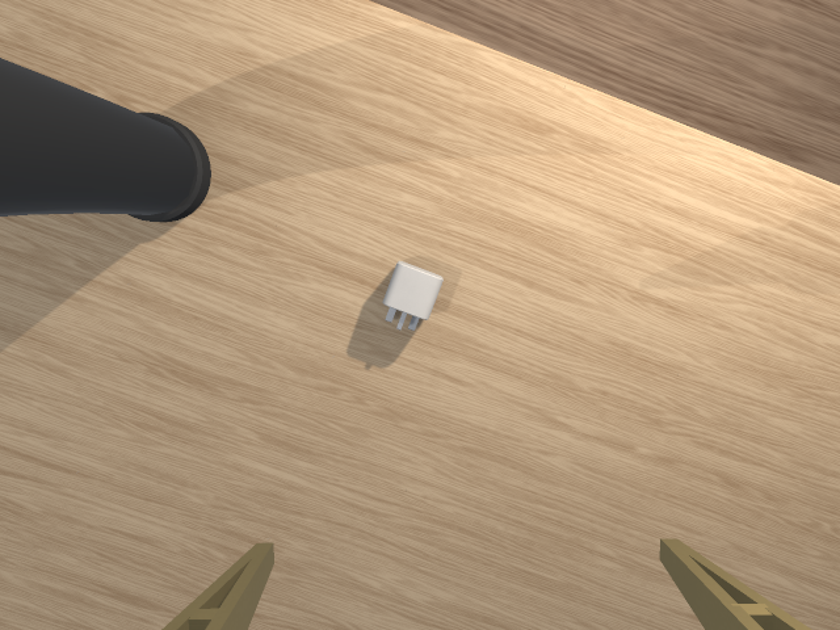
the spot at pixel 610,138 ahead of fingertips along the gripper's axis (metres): 0.325
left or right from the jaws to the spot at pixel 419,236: left
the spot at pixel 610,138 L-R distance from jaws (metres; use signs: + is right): 0.150
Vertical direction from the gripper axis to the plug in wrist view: up
